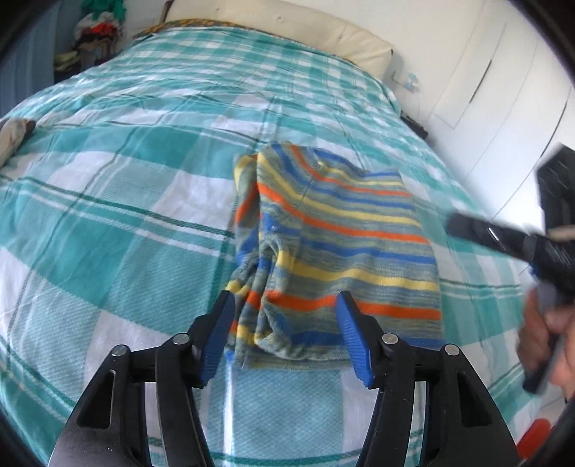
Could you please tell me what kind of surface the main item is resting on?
A bed with a patterned cover
Give me the range from the camera to the surface at column 203, row 131. Report lengths in mm.
Around 277 mm.
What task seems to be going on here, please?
Folding or handling a piece of clothing
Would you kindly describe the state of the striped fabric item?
The striped fabric is folded over on itself.
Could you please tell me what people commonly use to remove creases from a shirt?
A clothes iron
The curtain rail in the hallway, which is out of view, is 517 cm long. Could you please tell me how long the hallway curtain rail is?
The hallway curtain rail is 517 cm long.
Report the depth value at the small knit garment @ column 334, row 244. Report lengths in mm.
Around 194 mm.
